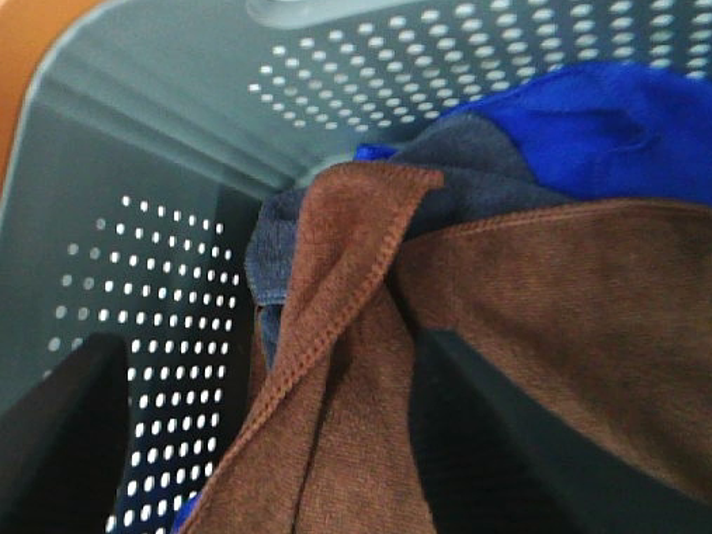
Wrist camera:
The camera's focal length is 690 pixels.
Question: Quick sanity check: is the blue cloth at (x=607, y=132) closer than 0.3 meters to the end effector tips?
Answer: yes

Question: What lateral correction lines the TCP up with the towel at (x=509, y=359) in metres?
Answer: 0.072 meters right

